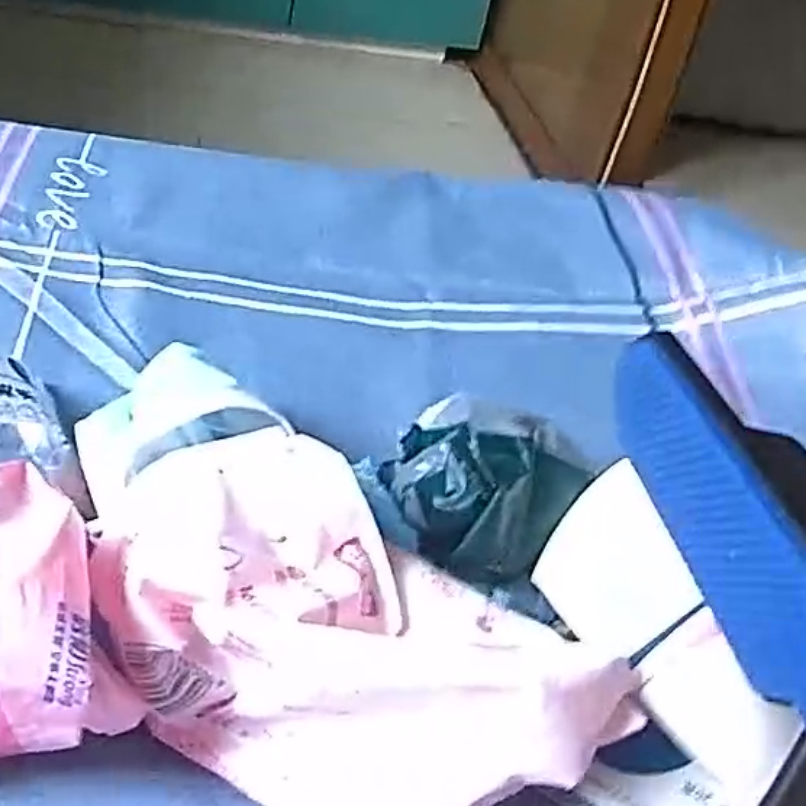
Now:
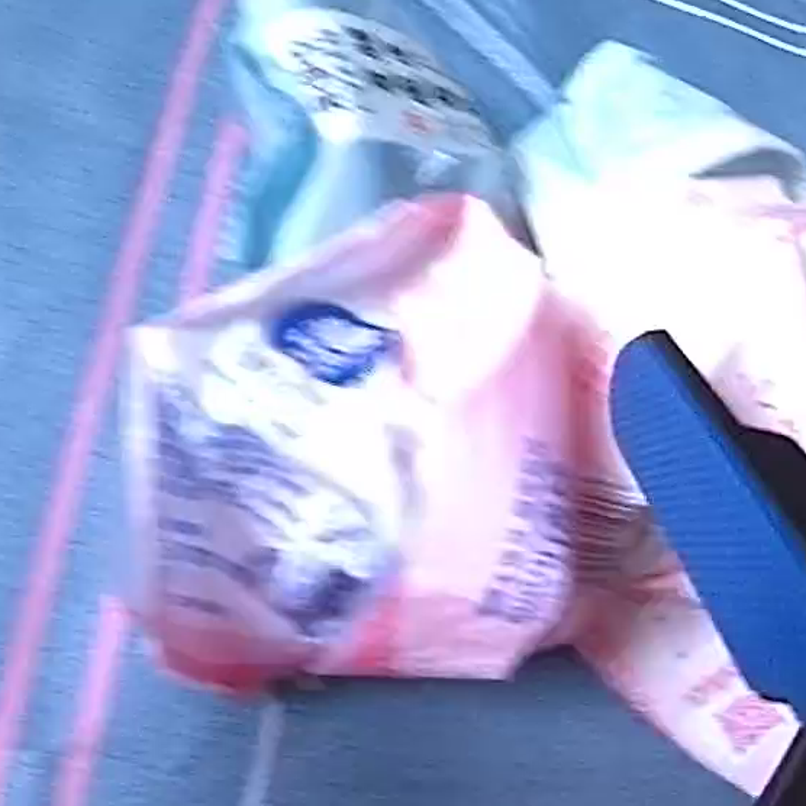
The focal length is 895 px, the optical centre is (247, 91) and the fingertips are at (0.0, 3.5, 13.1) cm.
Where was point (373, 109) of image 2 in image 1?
out of view
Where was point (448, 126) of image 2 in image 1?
[5, 409]
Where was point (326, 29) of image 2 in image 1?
out of view
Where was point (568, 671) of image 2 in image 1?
[140, 742]
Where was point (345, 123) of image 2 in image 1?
out of view
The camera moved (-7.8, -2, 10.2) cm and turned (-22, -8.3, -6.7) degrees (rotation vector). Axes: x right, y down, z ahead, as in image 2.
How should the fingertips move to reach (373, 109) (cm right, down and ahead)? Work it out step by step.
In image 1: out of view, so can't triangulate
Depth by eye ~ 15.5 cm
Right of the camera = (x - centre x) * depth / focal length = (373 - 247) * 15.5 / 895 = 2.2 cm
Down from the camera = (y - centre y) * depth / focal length = (109 - 91) * 15.5 / 895 = 0.3 cm
Offset = (right, down, depth) - fingertips = (2.2, 0.3, 15.5) - (0.0, 3.5, 13.1) = (2.2, -3.2, 2.4) cm
Would closing now pinch that exact spot? no
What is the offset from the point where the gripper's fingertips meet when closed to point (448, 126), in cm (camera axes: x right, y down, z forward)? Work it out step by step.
In image 1: (5, 409)
Lens distortion: too large to triangulate
Depth by eye ~ 16.5 cm
Right of the camera = (x - centre x) * depth / focal length = (448 - 247) * 16.5 / 895 = 3.7 cm
Down from the camera = (y - centre y) * depth / focal length = (126 - 91) * 16.5 / 895 = 0.6 cm
Offset = (right, down, depth) - fingertips = (3.7, 0.6, 16.5) - (0.0, 3.5, 13.1) = (3.7, -2.9, 3.4) cm
Would closing now pinch that exact spot? no
